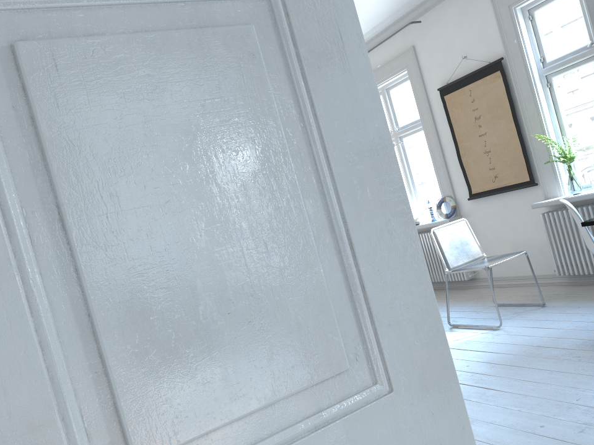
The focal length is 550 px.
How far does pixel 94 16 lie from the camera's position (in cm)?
66

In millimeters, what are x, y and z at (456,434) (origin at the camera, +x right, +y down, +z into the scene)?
(243, 322, 829)

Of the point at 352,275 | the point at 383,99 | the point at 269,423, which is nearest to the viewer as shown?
the point at 269,423

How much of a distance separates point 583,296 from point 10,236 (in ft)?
14.6

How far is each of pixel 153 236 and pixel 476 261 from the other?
13.6ft

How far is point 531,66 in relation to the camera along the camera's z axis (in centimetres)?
455

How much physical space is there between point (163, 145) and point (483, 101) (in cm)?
479

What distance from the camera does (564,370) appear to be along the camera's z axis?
9.58ft

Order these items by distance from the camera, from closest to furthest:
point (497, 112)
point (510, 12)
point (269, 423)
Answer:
point (269, 423) → point (510, 12) → point (497, 112)

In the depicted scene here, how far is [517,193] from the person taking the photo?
16.2ft

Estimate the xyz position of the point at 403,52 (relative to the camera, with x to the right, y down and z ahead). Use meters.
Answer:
(1.10, -1.75, 5.69)

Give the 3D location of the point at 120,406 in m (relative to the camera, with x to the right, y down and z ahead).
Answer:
(-0.20, 0.21, 0.61)

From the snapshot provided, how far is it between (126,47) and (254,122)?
0.18 meters

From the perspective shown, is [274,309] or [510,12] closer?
[274,309]

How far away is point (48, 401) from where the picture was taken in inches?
22.6

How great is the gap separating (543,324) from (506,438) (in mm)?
1646

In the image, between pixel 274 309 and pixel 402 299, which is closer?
pixel 274 309

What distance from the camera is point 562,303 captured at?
417cm

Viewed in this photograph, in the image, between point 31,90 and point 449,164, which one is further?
point 449,164

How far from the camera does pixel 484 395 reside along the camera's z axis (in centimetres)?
288

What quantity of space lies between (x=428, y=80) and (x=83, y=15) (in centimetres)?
525

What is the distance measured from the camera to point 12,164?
0.60 meters

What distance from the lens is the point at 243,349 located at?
27.0 inches
